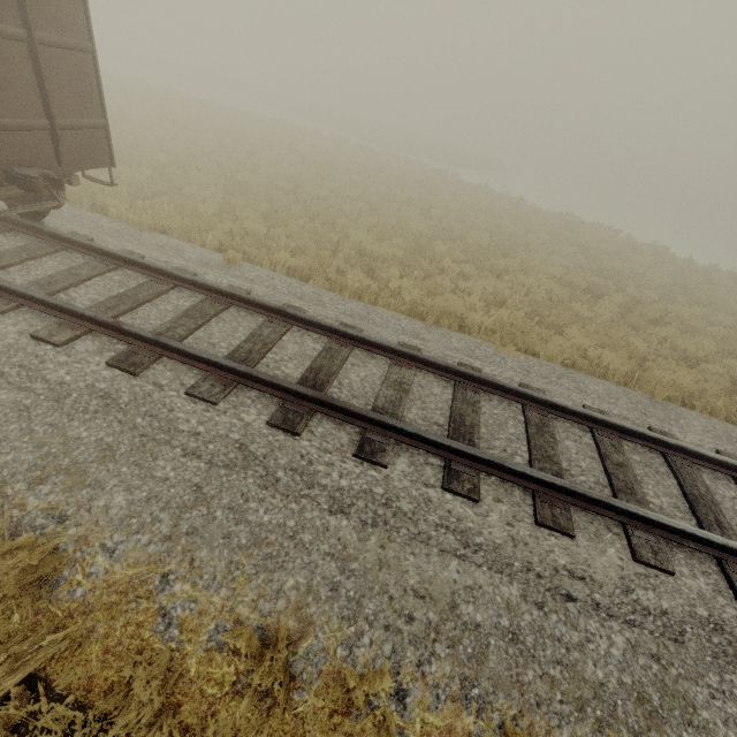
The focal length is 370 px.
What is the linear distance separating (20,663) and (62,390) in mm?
2392

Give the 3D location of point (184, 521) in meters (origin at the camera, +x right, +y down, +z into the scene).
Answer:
(-1.58, 1.31, 3.17)

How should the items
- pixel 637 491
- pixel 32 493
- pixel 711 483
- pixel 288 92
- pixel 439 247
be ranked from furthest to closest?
pixel 288 92 > pixel 439 247 > pixel 711 483 > pixel 637 491 > pixel 32 493

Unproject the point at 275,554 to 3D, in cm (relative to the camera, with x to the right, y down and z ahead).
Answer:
(-78, 157, 311)

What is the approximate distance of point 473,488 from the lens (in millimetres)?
3865

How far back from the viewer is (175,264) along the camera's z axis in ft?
21.0

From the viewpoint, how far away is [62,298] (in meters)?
4.97

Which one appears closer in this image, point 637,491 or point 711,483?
point 637,491

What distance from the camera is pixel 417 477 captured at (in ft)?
12.8

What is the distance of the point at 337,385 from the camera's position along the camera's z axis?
479 centimetres

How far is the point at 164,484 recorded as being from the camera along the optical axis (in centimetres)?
338

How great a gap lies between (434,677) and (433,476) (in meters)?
1.68

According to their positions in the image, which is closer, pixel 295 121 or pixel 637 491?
pixel 637 491

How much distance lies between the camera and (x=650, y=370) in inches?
328

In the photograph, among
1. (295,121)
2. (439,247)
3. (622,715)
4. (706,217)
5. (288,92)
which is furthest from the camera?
(288,92)

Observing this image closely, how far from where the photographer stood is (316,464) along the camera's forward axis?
148 inches

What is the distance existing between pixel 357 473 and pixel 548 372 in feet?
14.6

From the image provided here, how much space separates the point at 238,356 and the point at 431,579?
334 cm

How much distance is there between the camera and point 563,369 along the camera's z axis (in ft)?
22.5

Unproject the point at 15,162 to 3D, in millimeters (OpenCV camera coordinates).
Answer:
(-4669, -2719, 4875)

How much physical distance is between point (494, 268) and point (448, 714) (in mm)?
10753

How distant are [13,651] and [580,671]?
4051mm

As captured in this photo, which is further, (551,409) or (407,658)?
(551,409)
